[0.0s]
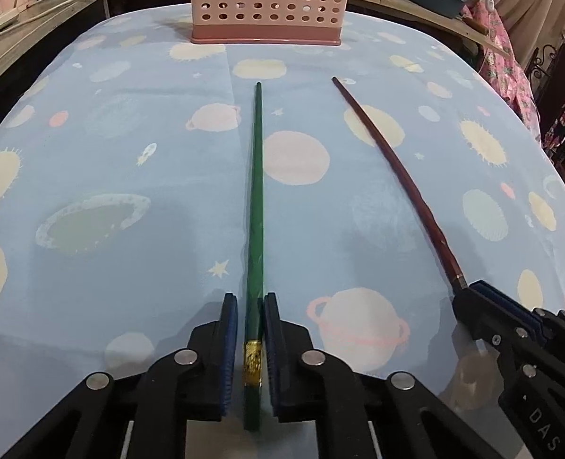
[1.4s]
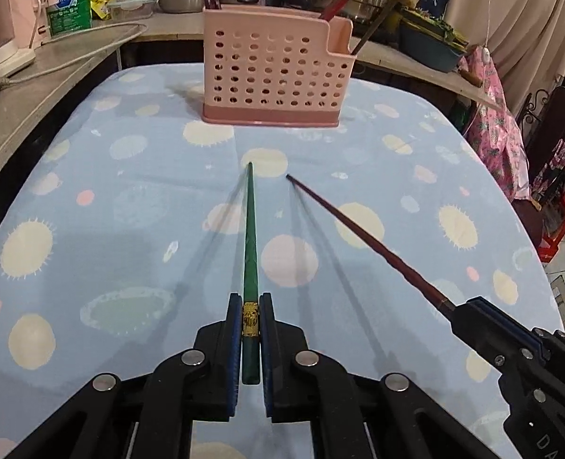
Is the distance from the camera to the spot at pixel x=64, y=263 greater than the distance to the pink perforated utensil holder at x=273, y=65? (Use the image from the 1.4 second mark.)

no

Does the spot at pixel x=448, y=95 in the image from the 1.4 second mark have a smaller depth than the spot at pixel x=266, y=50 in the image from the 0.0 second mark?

no

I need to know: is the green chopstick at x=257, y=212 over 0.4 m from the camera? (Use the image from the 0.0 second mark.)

no

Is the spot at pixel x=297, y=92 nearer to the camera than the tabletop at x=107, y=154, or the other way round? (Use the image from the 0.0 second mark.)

the tabletop at x=107, y=154

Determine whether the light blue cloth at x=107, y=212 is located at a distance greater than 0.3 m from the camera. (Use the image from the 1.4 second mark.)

no

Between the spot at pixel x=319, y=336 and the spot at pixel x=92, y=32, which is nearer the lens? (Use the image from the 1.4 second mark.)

the spot at pixel x=319, y=336

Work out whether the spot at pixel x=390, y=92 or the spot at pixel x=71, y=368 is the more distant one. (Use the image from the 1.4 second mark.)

the spot at pixel x=390, y=92

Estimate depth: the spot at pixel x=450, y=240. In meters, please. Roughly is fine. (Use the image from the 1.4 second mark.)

approximately 0.28 m

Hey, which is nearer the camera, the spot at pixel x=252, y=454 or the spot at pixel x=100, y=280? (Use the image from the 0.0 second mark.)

the spot at pixel x=252, y=454

